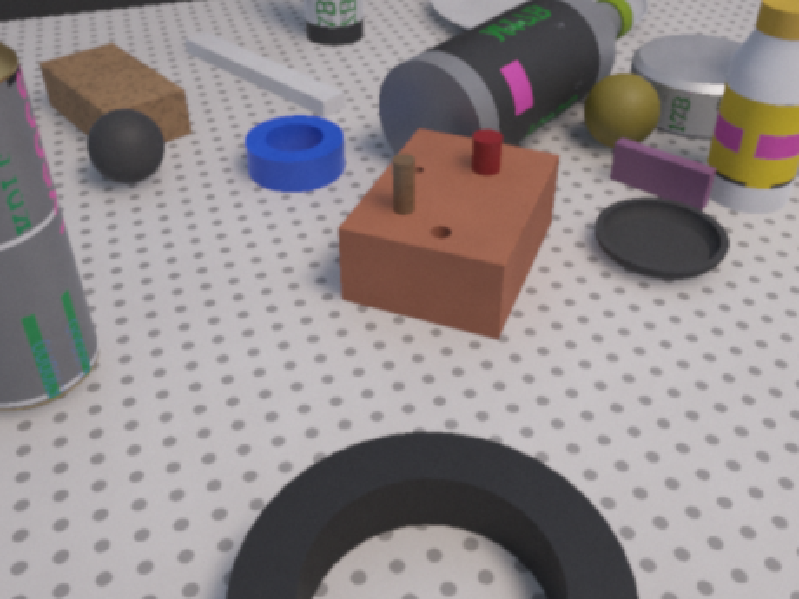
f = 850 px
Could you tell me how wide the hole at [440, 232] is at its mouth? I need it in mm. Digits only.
9
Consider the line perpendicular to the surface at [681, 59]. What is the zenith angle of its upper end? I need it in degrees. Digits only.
0
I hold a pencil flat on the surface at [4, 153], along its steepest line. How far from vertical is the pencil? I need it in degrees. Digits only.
0
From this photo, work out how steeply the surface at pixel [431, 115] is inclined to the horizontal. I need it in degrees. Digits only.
90
